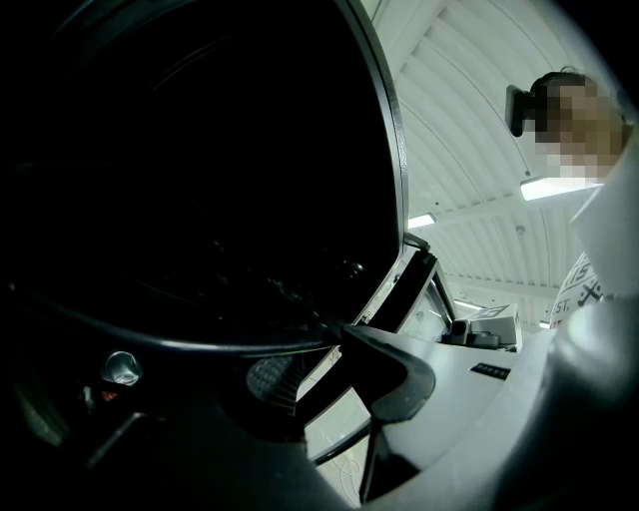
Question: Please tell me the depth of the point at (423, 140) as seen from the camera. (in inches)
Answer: I'd estimate 50.8 in.

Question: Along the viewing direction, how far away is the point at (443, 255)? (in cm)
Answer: 269.7 cm from the camera.

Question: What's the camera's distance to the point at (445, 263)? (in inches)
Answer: It's about 111.9 in away.

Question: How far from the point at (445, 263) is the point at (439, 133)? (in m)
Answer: approx 2.800 m

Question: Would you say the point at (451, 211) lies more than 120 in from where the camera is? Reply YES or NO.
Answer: NO

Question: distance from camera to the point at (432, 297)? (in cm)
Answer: Estimated at 26.6 cm.

